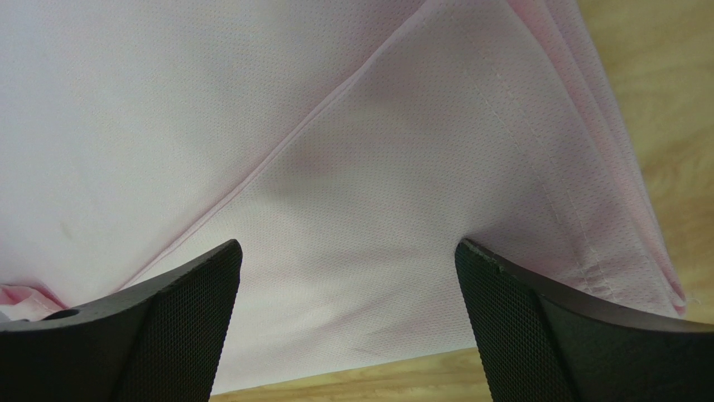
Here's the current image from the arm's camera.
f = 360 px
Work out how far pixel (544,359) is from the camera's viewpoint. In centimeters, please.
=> 8.1
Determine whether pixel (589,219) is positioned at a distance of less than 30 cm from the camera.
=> yes
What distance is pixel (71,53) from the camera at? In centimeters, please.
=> 16.2
